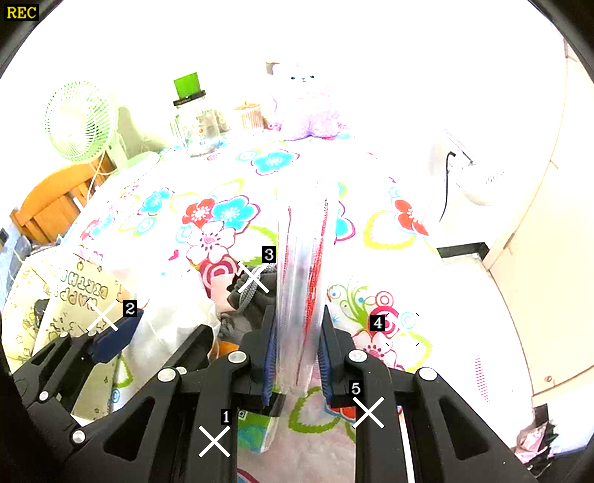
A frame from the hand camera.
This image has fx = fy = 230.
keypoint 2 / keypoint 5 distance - 22.9 cm
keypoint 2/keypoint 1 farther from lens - keypoint 2
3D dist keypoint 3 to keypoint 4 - 12.6 cm
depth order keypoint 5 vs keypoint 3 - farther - keypoint 3
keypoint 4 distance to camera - 16.5 cm
